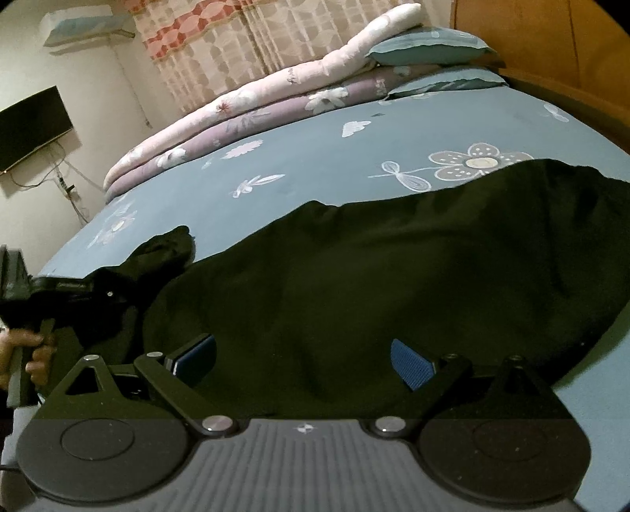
lens-to-blue flowered bedsheet @ (315, 158) distance: 0.536 m
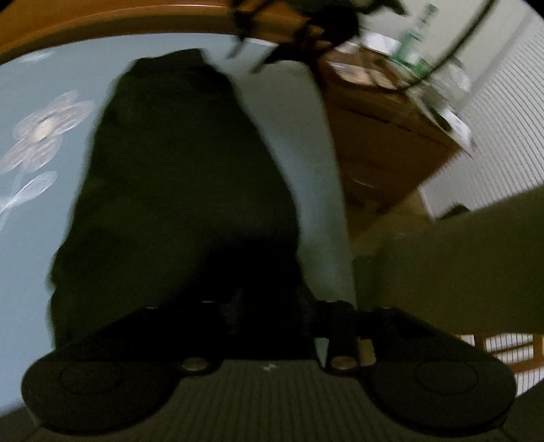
lens-to-point at (300, 115) distance: 0.370 m
